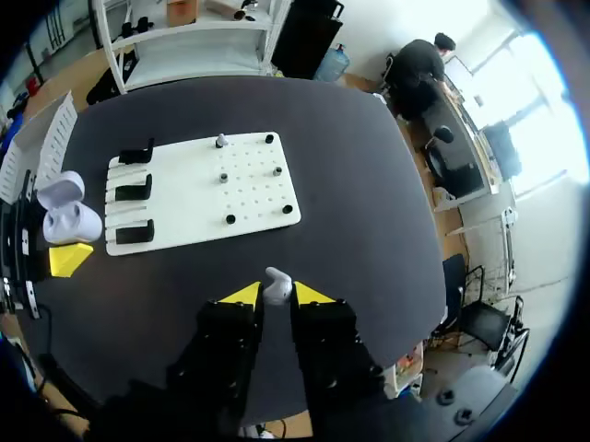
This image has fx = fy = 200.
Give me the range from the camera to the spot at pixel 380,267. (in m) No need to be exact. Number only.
0.31
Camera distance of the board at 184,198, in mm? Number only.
244
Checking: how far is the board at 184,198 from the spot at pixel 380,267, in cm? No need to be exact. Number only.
33
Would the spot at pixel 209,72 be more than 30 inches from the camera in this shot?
yes
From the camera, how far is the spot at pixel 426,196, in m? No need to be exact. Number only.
0.40
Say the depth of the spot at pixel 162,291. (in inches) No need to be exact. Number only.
8
